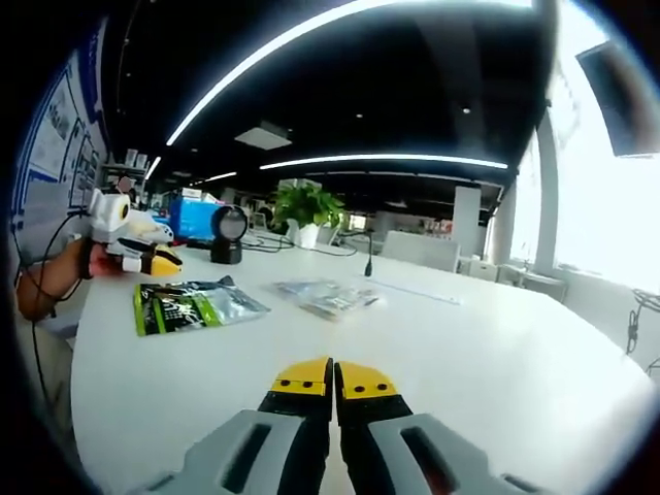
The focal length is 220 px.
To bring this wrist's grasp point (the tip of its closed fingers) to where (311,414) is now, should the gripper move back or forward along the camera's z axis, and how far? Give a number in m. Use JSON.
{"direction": "back", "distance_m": 0.069}

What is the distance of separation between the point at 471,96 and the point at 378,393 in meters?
3.08

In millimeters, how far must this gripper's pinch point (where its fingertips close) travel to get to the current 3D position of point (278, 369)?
77

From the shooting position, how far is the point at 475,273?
8.339ft

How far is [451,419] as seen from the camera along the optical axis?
108 mm

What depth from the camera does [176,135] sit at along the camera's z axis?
3.22 metres

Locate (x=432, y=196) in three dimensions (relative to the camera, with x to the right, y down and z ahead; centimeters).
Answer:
(218.7, -140.9, 489.6)

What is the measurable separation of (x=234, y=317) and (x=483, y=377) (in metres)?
0.27

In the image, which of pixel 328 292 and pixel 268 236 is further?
pixel 268 236

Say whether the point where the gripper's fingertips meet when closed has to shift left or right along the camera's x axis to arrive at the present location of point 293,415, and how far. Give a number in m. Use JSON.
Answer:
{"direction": "left", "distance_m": 0.028}

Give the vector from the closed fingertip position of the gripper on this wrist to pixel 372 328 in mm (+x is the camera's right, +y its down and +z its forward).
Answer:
(26, 39, 136)

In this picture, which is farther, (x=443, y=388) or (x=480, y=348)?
(x=480, y=348)

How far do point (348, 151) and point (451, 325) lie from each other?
14.747 feet

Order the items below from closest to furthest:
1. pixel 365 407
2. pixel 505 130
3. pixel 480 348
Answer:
pixel 365 407 → pixel 480 348 → pixel 505 130

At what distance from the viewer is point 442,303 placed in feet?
1.35

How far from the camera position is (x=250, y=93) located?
2.44m

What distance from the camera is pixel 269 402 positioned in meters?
0.06

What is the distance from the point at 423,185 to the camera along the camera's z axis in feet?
15.79

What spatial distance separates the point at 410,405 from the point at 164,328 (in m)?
0.22

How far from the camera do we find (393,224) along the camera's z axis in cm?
506.2

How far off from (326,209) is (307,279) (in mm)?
592

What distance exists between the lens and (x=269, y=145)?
161.21 inches

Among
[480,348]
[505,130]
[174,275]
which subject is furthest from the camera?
[505,130]

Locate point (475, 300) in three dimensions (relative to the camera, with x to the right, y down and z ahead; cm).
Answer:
(32.7, 11.5, 45.8)

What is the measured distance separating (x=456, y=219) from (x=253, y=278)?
5.32m

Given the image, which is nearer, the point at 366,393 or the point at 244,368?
the point at 366,393

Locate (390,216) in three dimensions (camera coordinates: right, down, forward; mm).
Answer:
(1134, -912, 5106)
